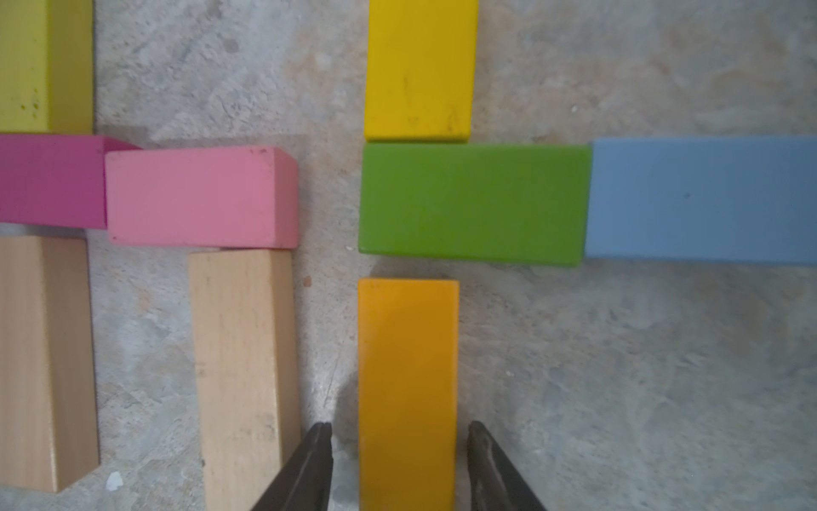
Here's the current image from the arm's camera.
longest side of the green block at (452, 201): 6.1cm
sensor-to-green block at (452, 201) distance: 8.0cm
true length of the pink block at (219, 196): 6.3cm
